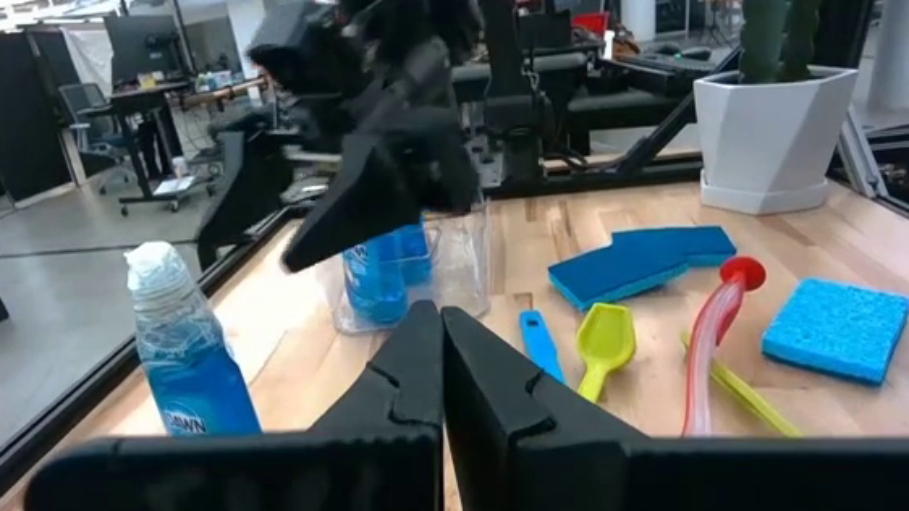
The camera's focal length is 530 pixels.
[INFO] remaining stroke from the fingertips to the blue sponge at 837,327: 20.3 cm
[INFO] the blue brush at 539,343 distance (gripper tips): 29.6 cm
[INFO] Vertical direction from the tool axis to the blue sponge at 837,327 in wrist view: Down
[INFO] the blue sponge at 837,327 L-R distance from jaws: 27.6 cm to the right
